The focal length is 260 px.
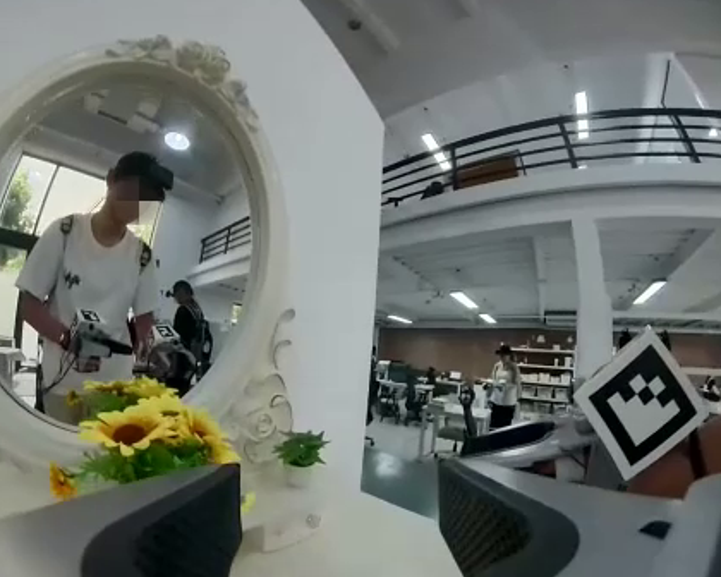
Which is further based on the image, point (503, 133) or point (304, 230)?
point (503, 133)

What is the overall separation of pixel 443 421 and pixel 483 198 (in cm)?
289.6

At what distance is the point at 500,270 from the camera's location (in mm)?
3837

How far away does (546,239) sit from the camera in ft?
8.938

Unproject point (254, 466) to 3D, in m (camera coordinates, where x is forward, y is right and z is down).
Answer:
(0.374, -0.192, 0.315)

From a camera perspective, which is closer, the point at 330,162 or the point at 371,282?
the point at 330,162

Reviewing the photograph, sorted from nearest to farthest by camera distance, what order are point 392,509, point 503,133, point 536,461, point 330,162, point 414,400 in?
point 536,461 → point 392,509 → point 330,162 → point 503,133 → point 414,400

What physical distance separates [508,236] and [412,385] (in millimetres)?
3553

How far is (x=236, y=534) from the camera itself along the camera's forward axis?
0.057 m

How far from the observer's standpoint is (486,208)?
252.2 cm

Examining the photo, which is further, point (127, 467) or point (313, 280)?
point (313, 280)

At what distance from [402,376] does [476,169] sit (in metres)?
3.945

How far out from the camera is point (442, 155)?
11.453 ft

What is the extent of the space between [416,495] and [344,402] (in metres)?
1.985

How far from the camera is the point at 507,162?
2738 millimetres

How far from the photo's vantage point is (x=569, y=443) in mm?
123

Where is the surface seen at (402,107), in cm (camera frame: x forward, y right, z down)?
(383.2, 67.4, -291.0)

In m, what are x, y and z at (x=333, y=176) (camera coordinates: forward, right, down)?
(0.686, -0.069, -0.304)

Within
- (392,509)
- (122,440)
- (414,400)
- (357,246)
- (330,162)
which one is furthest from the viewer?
(414,400)

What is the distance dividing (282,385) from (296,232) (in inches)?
12.44

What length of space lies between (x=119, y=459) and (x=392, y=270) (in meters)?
4.222

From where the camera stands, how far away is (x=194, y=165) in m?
0.384

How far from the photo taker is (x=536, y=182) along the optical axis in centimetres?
220.1
